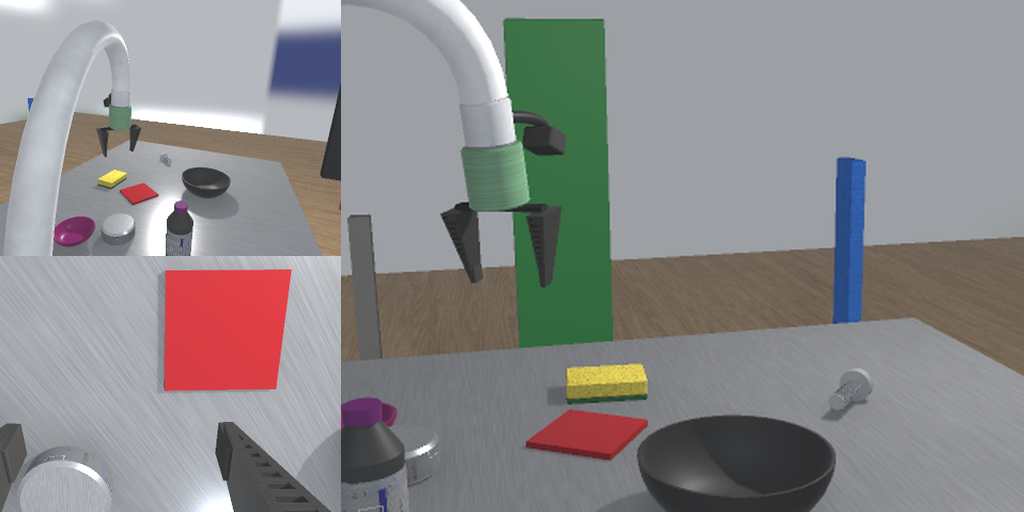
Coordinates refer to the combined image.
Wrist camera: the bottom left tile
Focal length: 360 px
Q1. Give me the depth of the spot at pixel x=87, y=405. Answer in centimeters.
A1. approximately 32.0 cm

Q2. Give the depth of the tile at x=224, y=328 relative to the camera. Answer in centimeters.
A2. approximately 30.2 cm

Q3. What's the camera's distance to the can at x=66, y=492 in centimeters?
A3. approximately 30.6 cm

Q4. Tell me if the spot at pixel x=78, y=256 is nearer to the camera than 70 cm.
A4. yes

